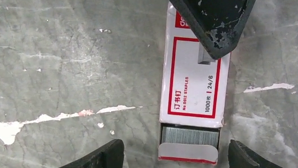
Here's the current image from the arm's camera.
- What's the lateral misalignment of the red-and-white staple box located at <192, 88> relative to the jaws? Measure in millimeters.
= 10 to the right
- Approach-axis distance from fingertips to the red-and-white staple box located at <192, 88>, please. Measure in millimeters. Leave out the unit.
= 20
